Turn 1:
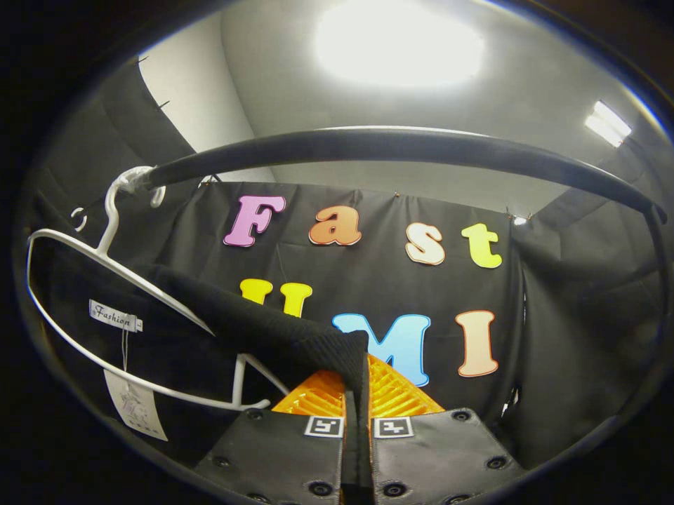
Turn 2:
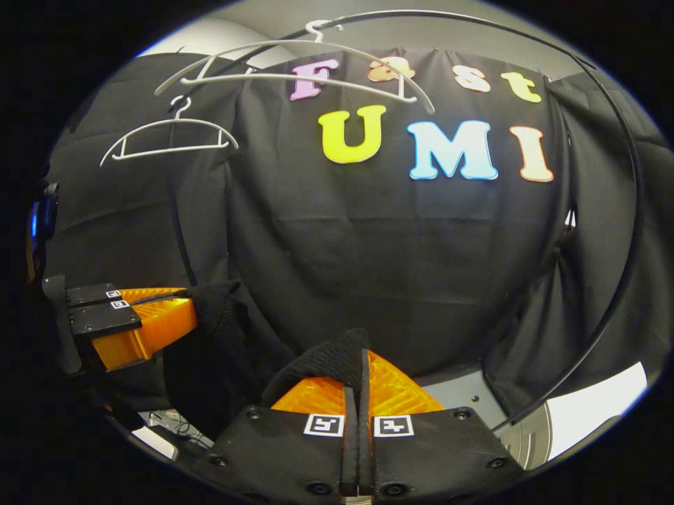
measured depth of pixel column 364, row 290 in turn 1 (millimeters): 799
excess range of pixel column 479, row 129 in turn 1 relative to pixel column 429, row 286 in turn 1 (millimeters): 694
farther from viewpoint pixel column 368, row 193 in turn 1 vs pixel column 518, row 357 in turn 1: pixel column 368, row 193 in turn 1
